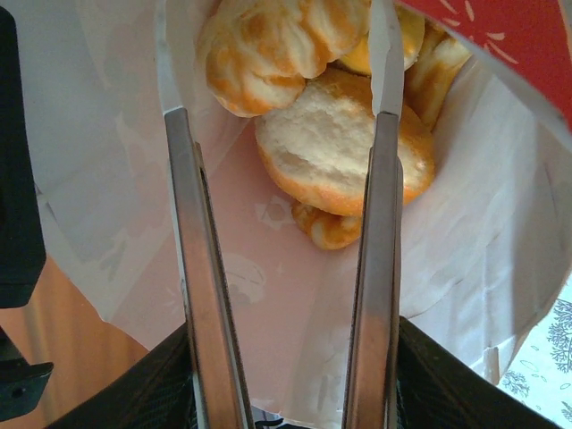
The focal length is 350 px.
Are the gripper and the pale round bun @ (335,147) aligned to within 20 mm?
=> no
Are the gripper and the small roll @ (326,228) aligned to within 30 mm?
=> no
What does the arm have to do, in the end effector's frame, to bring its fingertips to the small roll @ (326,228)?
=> right 26 mm, down 48 mm, forward 149 mm
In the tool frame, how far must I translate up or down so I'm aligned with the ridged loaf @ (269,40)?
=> up 73 mm
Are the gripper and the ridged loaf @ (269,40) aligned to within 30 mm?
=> no
